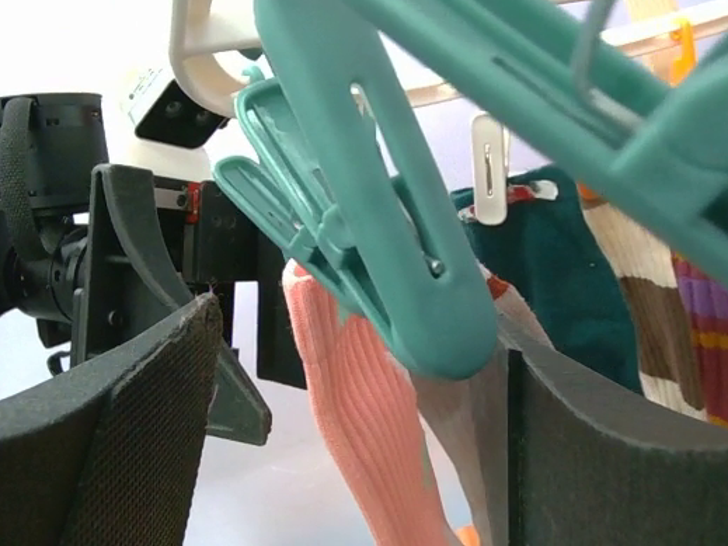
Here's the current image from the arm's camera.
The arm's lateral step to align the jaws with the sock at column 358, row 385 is 3 mm right.
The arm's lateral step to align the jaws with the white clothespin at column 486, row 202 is 65 mm right.
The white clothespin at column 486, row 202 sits 301 mm from the camera.
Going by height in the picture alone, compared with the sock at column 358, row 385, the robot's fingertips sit higher.
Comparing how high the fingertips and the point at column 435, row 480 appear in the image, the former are higher.
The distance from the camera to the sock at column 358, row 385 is 196 mm.
